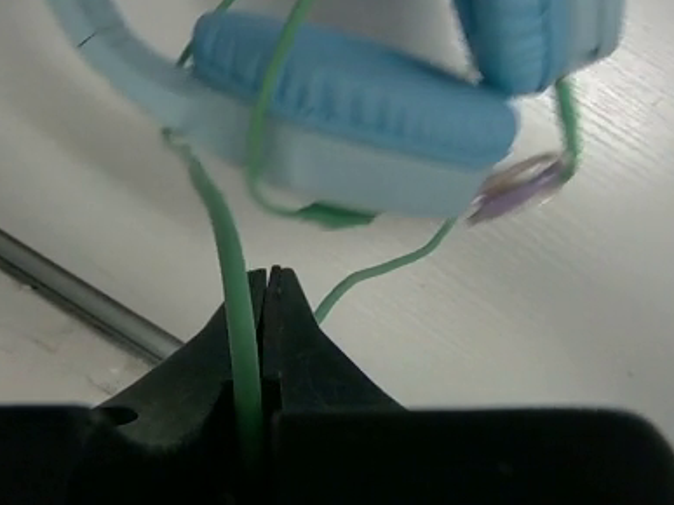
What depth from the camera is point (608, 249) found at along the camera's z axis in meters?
0.374

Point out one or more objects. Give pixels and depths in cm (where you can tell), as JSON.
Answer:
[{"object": "light blue headphones", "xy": [345, 105], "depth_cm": 20.7}, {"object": "thin pale-green cable", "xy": [229, 251]}]

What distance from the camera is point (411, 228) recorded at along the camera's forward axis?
1.202 feet

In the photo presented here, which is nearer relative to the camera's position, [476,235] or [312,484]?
[312,484]

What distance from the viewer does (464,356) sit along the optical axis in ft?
1.242

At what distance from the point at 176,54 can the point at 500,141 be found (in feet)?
0.630

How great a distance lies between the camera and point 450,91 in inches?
8.71

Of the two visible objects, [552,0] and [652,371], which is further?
[652,371]

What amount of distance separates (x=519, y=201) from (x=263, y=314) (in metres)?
0.273

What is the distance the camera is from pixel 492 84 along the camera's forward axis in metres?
0.237

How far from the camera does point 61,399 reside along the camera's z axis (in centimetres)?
36.7

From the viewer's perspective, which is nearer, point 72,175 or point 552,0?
point 552,0

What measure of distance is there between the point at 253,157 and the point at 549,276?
0.216 metres

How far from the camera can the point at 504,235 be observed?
1.214 feet

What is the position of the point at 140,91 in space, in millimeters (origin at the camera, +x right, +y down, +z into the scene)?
(-63, -52, 215)

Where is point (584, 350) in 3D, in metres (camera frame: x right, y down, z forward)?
(0.132, 0.052, 0.382)

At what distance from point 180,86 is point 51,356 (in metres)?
0.211

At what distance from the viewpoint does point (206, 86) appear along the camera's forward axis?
214mm
